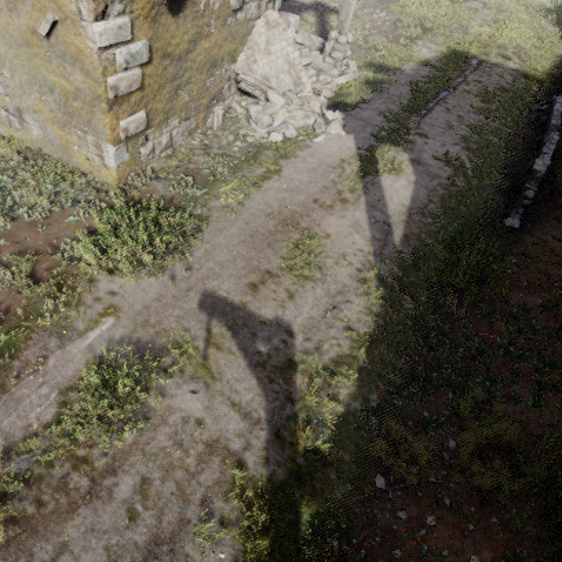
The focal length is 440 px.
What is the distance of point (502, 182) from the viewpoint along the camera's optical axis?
987 cm

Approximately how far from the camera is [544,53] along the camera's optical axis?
14.4m

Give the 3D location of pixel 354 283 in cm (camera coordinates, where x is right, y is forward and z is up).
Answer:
(125, 745, 0)

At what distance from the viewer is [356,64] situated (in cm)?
1283

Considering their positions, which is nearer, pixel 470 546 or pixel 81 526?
pixel 81 526

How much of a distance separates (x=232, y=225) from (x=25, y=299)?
3.47 meters

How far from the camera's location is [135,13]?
6829mm

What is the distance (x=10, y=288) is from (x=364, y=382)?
217 inches

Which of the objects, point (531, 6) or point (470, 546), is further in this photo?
point (531, 6)

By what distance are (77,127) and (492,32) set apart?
14797 millimetres

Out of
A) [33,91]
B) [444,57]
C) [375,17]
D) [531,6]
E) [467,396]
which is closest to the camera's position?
[467,396]

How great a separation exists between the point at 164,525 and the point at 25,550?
1.35 meters

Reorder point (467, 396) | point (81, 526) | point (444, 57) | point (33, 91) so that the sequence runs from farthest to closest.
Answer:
point (444, 57) > point (33, 91) > point (467, 396) > point (81, 526)

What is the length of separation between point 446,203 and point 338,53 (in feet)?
18.5

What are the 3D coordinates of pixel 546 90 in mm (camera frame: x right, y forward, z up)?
(8233, 12983, 5941)

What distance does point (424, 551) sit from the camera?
17.3ft

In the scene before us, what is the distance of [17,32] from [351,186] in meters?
6.63

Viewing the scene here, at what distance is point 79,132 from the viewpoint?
26.3ft

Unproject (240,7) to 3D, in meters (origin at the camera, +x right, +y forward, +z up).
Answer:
(-0.89, 9.08, 6.02)

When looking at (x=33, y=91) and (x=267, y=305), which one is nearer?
(x=267, y=305)

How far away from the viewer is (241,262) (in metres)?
7.49

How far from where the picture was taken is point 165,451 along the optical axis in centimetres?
552

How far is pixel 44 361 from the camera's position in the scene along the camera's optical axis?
6.06 m
